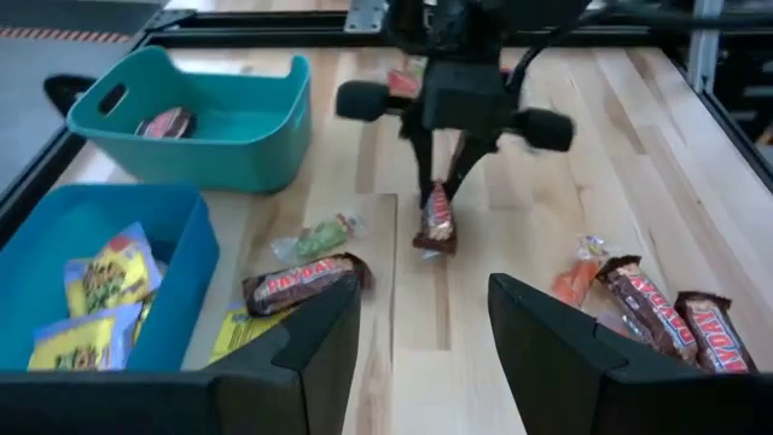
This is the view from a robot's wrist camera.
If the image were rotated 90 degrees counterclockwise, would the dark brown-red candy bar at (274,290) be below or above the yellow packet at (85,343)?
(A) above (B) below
(A)
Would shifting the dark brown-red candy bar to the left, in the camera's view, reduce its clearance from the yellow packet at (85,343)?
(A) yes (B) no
(A)
